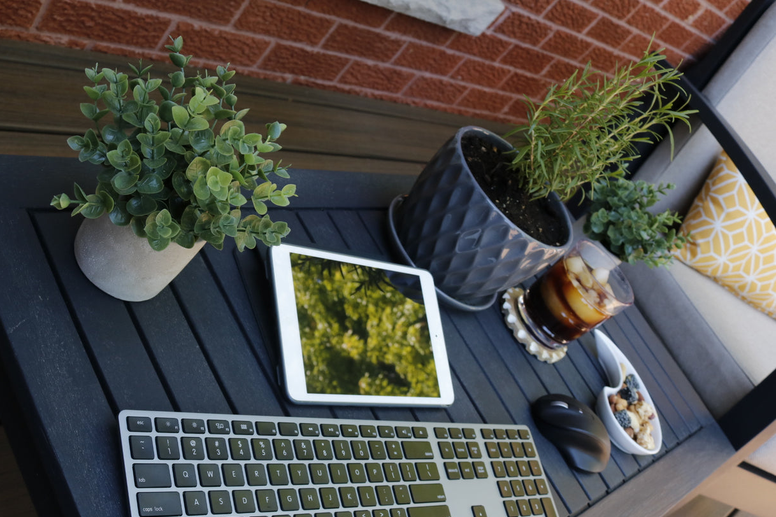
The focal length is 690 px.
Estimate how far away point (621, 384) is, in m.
1.00
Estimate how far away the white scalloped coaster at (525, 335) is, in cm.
96.1
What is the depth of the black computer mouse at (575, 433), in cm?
84.8
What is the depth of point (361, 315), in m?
0.74
